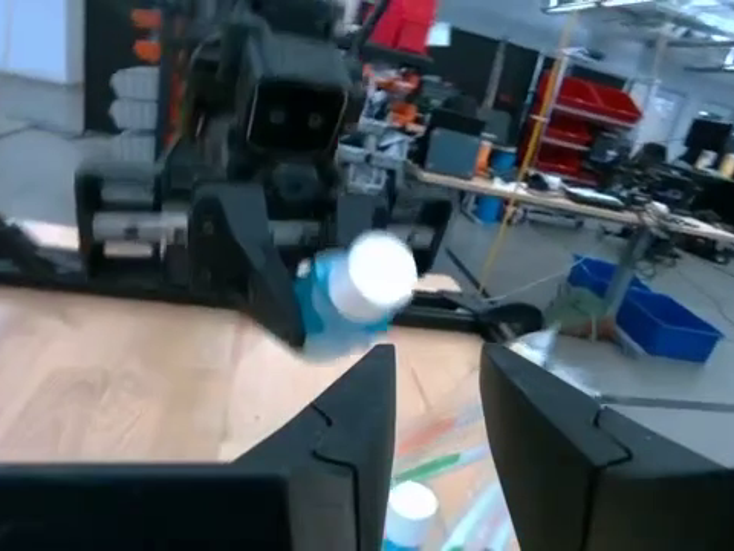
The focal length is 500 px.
**Question:** Which one's further back, the surface at 456,163 or the surface at 583,239?
**Answer:** the surface at 583,239

**Question:** In this picture, how far from the camera is the surface at 5,29?
**Answer:** 423 centimetres

**Question:** how much farther is the surface at 649,394 compared to the surface at 48,418
**Answer:** 187 centimetres

**Question:** Between the surface at 45,147 and the surface at 450,109, which is nearer the lens?
**Answer:** the surface at 450,109

**Question:** I'd like to know the distance between the surface at 456,163 and the surface at 583,239.
**Answer:** 296 centimetres

